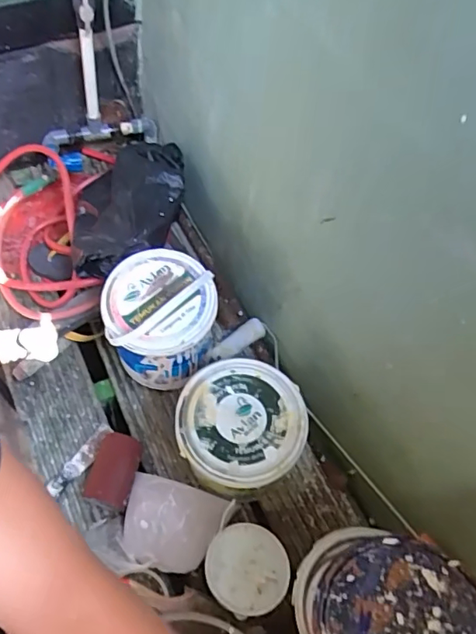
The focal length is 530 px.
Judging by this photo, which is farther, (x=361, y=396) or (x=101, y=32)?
(x=101, y=32)

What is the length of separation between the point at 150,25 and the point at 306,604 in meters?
0.958

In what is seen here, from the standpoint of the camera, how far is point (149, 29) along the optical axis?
96.4cm

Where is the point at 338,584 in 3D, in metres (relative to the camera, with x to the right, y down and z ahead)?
(0.089, 0.249, 0.514)

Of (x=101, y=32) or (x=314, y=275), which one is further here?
(x=101, y=32)

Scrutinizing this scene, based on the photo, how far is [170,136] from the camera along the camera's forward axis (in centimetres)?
112.8

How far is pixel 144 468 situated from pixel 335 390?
13.60 inches

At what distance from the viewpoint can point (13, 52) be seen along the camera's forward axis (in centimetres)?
90.8

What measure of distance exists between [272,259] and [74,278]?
1.173 feet

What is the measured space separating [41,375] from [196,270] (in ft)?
1.151

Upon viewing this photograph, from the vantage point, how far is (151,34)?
97.7cm

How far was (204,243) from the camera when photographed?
41.85 inches

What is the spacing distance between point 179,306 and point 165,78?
534mm

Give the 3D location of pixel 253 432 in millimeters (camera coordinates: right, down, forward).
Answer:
(16, 159, 740)

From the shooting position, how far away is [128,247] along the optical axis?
86.3cm

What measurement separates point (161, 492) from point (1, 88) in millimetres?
805

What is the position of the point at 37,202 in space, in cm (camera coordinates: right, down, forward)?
(-41.9, -23.7, 105.1)

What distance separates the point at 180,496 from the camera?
2.657 feet

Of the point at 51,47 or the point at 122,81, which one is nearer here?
the point at 51,47

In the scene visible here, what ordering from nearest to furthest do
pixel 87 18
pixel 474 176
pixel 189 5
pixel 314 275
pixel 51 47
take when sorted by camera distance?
pixel 474 176 < pixel 314 275 < pixel 87 18 < pixel 51 47 < pixel 189 5

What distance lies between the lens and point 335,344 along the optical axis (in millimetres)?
798

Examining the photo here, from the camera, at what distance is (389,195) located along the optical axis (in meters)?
0.592

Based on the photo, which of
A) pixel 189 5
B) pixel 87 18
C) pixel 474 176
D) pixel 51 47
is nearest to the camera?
pixel 474 176
